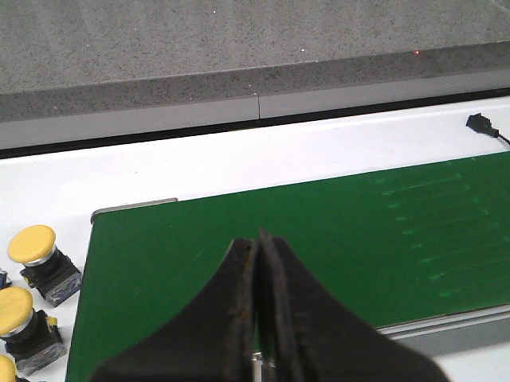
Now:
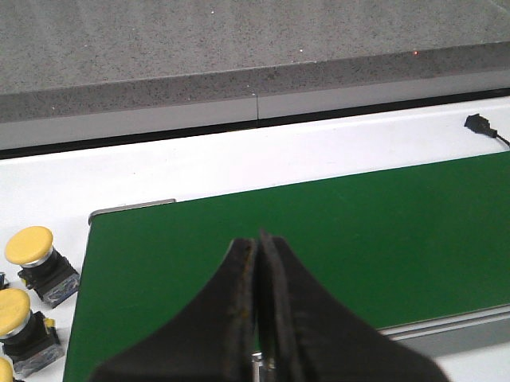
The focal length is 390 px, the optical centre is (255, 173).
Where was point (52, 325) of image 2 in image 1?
[55, 324]
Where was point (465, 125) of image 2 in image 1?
[467, 124]
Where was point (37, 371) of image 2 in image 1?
[40, 369]
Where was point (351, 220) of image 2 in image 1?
[353, 220]
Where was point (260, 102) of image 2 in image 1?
[261, 101]
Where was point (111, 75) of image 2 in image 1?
[113, 74]
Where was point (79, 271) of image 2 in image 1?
[81, 270]
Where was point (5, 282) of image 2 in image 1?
[8, 280]
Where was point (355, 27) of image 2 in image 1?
[357, 27]
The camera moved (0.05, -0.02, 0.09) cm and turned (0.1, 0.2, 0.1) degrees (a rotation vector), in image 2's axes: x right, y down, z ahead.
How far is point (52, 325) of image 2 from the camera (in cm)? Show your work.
Same point in image 1: (55, 324)
Lens distortion: small
Corrected for the turn = (55, 324) rotated by (-0.1, -0.2, -0.1) degrees = (53, 325)
Parallax in x = 53 - 52 = 1 px, too small to triangulate
Depth by eye ≈ 32.1 cm
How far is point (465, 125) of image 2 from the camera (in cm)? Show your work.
Same point in image 1: (467, 124)
Lens distortion: small
Corrected for the turn = (467, 124) rotated by (-0.1, -0.2, -0.1) degrees = (465, 124)
Parallax in y = 124 - 125 = -1 px, too small to triangulate
Depth by eye ≈ 53.2 cm
